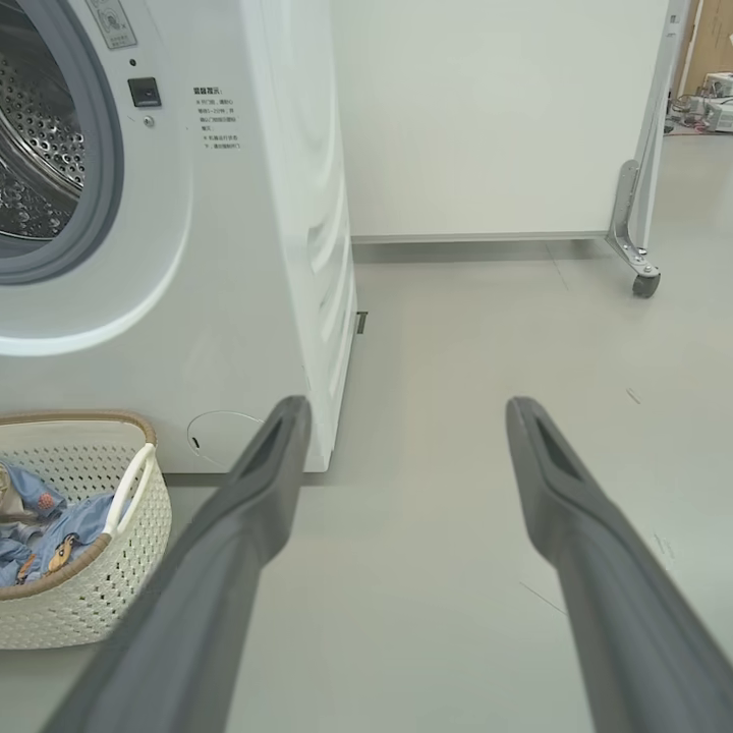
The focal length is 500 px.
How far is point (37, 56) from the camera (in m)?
0.626
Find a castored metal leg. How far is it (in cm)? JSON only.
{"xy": [626, 191], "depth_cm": 100.3}
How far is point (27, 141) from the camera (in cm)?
67.1
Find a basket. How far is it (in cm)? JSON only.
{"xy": [83, 449], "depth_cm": 57.8}
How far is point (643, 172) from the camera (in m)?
0.993
